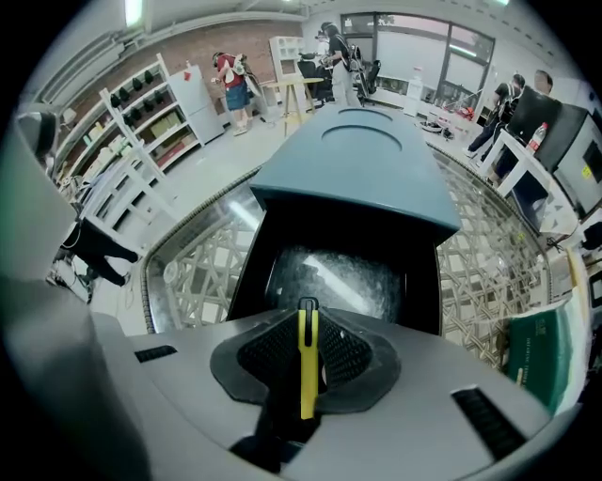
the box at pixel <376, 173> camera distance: 9.2 centimetres
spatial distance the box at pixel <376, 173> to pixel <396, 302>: 10.6 centimetres
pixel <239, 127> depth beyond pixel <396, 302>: 196.7 centimetres
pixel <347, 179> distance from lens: 9.0 centimetres
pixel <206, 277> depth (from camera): 14.6 centimetres
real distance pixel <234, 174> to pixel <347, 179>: 168.9 centimetres
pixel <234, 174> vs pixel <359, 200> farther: pixel <234, 174>
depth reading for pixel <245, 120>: 220.8 centimetres
